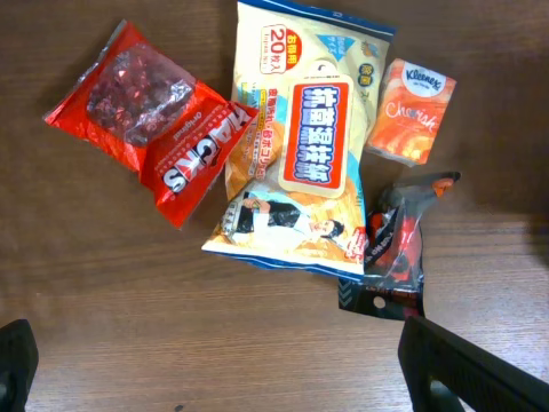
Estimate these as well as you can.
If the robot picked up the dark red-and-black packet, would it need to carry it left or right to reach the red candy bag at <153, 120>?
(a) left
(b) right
(a)
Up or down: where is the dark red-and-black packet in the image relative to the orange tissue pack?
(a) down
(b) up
(a)
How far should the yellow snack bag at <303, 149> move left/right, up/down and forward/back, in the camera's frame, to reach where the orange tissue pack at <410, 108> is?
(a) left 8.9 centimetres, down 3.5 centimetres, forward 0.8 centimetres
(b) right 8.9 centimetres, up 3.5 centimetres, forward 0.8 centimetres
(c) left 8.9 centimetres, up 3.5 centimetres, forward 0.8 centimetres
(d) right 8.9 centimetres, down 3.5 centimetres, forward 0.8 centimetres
(b)
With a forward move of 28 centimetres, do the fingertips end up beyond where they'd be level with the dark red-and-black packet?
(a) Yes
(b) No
(a)
